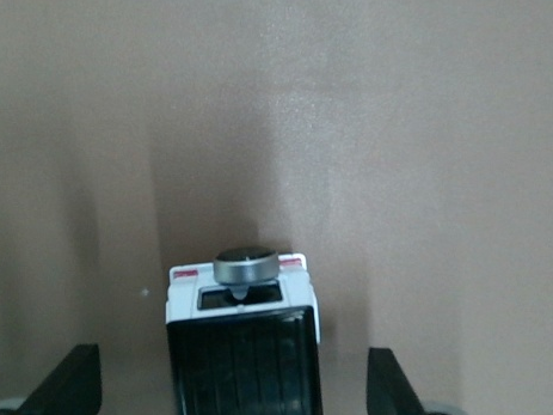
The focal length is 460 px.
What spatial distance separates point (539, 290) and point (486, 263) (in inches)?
1.07

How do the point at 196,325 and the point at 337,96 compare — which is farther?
the point at 337,96

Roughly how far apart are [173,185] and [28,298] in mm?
72

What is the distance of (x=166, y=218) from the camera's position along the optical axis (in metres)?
0.180

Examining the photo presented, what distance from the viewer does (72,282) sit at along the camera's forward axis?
17.9 centimetres

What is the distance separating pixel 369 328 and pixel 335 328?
1.5cm

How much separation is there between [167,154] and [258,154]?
3.5 centimetres

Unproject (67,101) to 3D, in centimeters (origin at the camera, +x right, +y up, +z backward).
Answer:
(-7.9, 4.0, -17.1)

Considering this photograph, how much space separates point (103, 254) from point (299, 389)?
0.091m

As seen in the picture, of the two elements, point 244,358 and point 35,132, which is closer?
point 244,358

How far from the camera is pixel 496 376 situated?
203 mm

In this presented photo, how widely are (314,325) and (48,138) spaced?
12.0 centimetres

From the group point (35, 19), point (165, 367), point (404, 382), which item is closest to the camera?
point (404, 382)

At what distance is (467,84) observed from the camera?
18.6cm

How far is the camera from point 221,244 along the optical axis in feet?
0.602

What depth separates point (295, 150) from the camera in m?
0.182

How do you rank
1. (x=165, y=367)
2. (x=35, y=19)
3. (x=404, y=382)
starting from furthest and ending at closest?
1. (x=165, y=367)
2. (x=35, y=19)
3. (x=404, y=382)

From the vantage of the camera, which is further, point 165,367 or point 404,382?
point 165,367

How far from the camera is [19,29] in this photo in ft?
0.546

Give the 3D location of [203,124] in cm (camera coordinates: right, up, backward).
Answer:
(-2.8, 3.2, -17.8)

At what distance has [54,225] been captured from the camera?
0.176 meters

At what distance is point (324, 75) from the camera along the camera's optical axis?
180mm

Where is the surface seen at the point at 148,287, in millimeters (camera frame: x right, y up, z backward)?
(-51, -32, -183)
